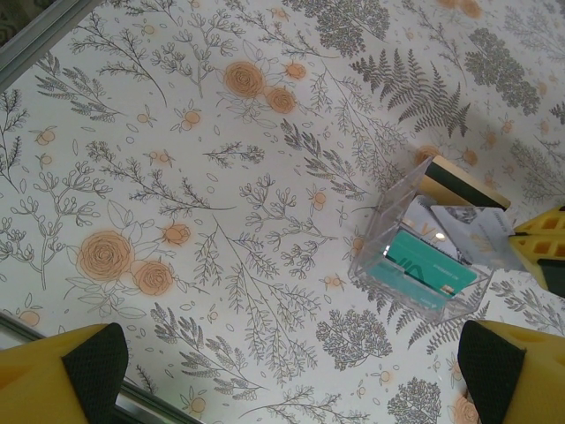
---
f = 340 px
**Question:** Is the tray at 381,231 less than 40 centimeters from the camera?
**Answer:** yes

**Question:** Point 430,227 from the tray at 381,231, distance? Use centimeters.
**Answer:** 4.2

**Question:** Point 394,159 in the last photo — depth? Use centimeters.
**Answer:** 36.2

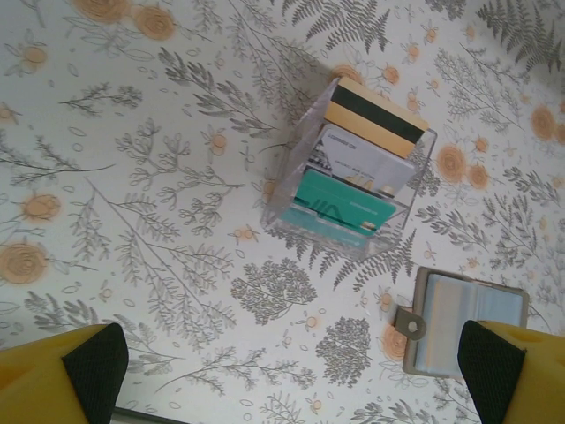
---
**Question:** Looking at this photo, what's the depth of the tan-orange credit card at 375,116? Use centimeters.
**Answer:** 26.8

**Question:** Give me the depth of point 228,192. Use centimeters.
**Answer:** 28.2

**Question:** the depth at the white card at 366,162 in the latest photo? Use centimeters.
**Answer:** 27.3

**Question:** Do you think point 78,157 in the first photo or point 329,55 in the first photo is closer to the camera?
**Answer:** point 78,157 in the first photo

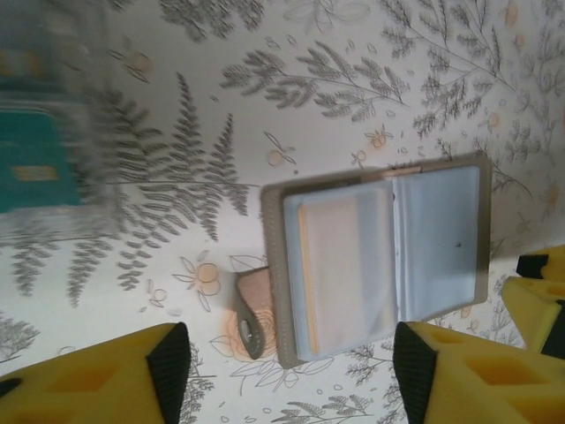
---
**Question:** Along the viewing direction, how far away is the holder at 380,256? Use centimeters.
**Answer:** 20.4

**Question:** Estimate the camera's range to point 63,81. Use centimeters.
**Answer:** 10.3

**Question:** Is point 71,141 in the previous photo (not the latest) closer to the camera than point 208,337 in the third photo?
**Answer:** no

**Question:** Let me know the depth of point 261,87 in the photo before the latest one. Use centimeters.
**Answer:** 29.9

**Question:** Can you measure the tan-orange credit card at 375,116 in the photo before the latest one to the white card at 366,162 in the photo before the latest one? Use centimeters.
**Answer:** 3.7

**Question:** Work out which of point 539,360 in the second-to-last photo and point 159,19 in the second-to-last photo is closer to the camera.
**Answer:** point 539,360 in the second-to-last photo

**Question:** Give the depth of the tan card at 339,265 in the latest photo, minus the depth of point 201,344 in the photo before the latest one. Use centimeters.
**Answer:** -7.6

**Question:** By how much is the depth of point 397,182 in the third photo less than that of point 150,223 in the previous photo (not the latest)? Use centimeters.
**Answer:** 6.2

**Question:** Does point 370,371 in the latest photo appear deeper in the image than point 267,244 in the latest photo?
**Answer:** yes

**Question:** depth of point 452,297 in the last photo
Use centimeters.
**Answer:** 23.6

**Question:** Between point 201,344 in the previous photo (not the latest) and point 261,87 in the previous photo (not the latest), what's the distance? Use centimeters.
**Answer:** 21.8

